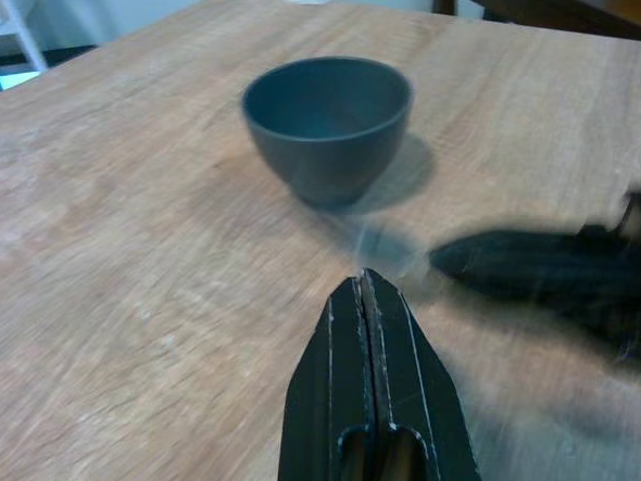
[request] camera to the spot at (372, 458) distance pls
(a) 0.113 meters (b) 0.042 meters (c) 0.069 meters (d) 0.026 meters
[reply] c
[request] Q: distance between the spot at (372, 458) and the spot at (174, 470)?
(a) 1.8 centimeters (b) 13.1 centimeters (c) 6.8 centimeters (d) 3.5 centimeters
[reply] b
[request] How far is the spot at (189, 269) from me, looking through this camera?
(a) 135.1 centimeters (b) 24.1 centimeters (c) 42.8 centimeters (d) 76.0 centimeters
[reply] b
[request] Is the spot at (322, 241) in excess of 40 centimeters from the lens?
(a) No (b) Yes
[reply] a
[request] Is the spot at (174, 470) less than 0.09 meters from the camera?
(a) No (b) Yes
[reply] a
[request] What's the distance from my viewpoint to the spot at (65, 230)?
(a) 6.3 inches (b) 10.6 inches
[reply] b
